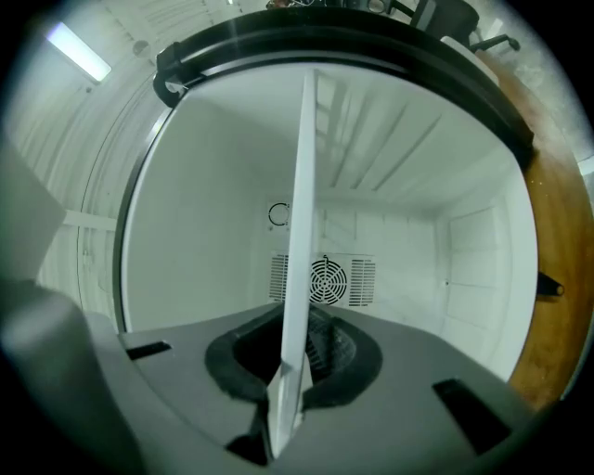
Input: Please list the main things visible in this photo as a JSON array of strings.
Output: ["grey and black gripper", "thin white panel", "white fridge-like compartment", "round vent grille", "slotted vents", "black rim", "brown wood-like surface", "ceiling light"]
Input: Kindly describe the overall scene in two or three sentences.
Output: A gripper with dark jaws holds a thin white panel, seen nearly edge-on, at the opening of a white compartment that resembles the inside of a fridge. The far wall of the compartment has a round grille flanked by slotted vents, and a black rim runs along the top of the opening. A brown wood-like surface lies to the right, while a pale ribbed surface and a bright light appear to the left.
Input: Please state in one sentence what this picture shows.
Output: The picture shows a wide-angle view from a gripper holding a thin white panel in front of an open, white, fridge-like compartment.
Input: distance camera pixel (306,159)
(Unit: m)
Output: 0.08 metres
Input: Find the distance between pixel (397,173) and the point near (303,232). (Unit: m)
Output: 0.21 metres
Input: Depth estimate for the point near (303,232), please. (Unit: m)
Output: 0.08 metres
